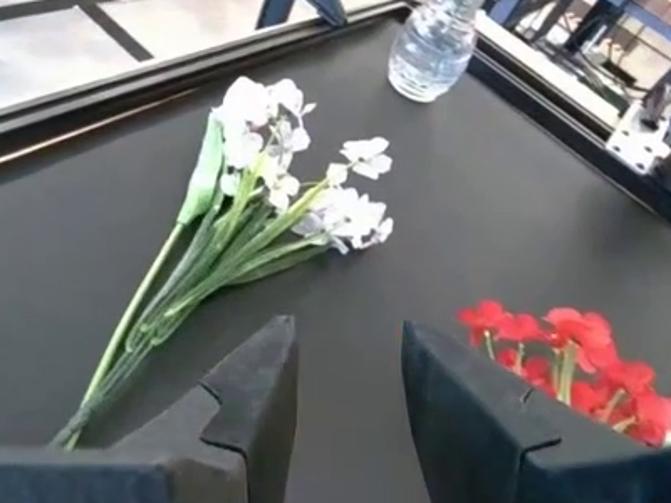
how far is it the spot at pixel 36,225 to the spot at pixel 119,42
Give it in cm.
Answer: 174.3 cm
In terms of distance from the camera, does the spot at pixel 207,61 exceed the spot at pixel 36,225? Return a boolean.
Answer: true
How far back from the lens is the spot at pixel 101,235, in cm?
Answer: 31.1 cm
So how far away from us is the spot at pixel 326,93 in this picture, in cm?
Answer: 49.3 cm
